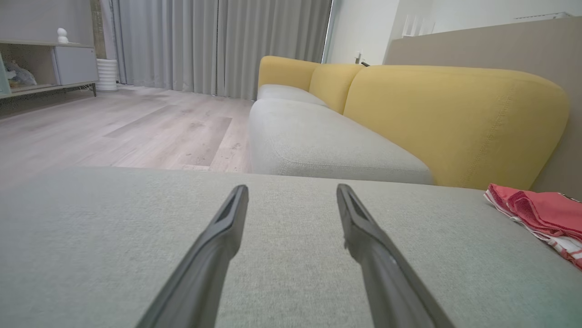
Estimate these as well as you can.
**Work out how far the point at (93, 72) is from the camera's viewpoint. Tell me briefly.**
Looking through the camera, the point at (93, 72) is about 219.1 centimeters away.

**At what distance from the camera does the point at (319, 192) appear? Tell me briefly.**
The point at (319, 192) lies at roughly 37.5 centimeters from the camera.

**The point at (288, 156) is less than 40 centimeters from camera, true?**
No

**Checking: how far is the point at (529, 101) from my camera right now? Tell me briefly.**
The depth of the point at (529, 101) is 57.1 centimeters.

